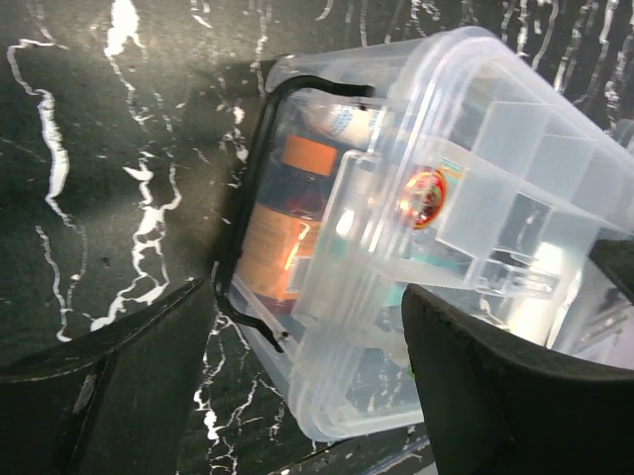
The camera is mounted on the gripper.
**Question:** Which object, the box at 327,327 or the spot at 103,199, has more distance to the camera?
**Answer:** spot at 103,199

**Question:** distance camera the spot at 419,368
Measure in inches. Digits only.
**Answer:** 4.9

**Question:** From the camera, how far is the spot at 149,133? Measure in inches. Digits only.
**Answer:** 7.7

